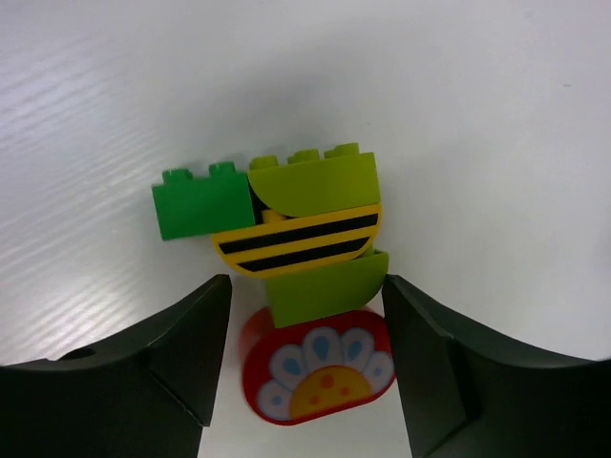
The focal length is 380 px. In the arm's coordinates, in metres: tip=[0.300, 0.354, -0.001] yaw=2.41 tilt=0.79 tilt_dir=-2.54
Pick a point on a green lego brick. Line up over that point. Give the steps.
Green lego brick: at (213, 204)
Spot straight below the gripper: (305, 288)
Offset right in the image ≈ -0.034 m
Offset up in the image ≈ 0.034 m
Image right, in the arm's axes = (cos(yaw), sin(yaw)) = (cos(2.41), sin(2.41)) = (-0.744, 0.668)
Image up, in the arm's axes = (-sin(yaw), cos(yaw)) = (-0.668, -0.744)
Move = offset right * image right + offset up * image up = -0.034 * (-0.744, 0.668) + 0.034 * (-0.668, -0.744) = (0.003, -0.048) m
Goal = tip + move = (0.300, 0.354) + (0.003, -0.048) = (0.303, 0.306) m
Length of the move = sqrt(0.003^2 + (-0.048)^2) = 0.048 m
Lined up before the move (within 0.02 m)? 0.048 >= 0.02, so no
